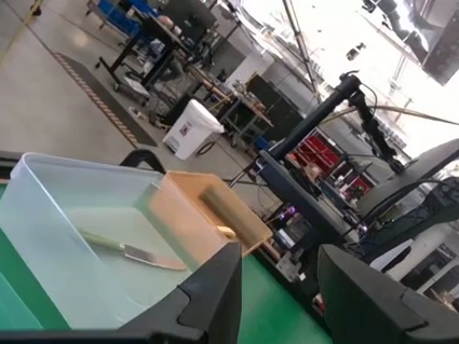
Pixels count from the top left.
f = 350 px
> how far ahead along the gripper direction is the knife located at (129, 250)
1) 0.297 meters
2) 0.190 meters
1
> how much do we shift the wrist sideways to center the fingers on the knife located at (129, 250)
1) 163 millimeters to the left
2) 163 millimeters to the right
1
